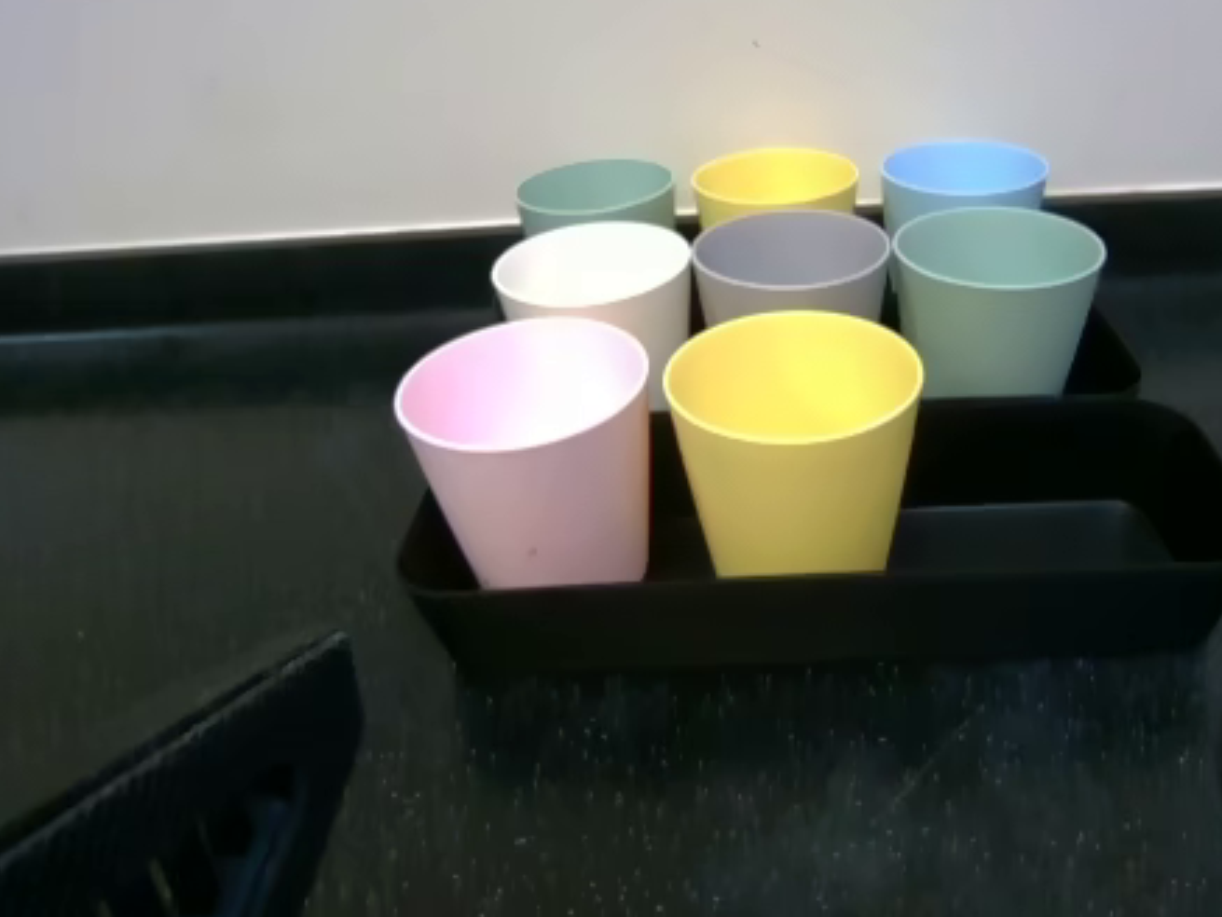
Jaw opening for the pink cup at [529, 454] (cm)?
6.8
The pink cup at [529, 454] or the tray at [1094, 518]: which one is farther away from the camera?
tray
